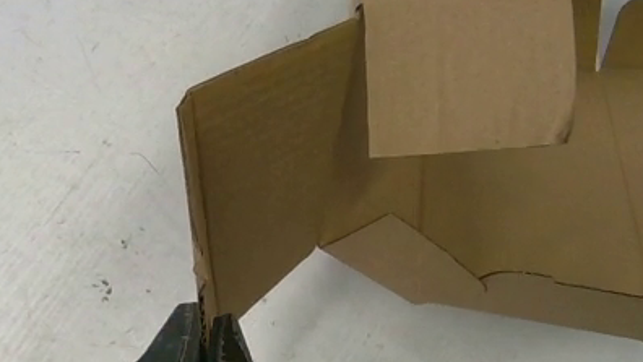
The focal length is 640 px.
**how far left-right is the paper box at (476, 197) relative to the hand**
right 121mm

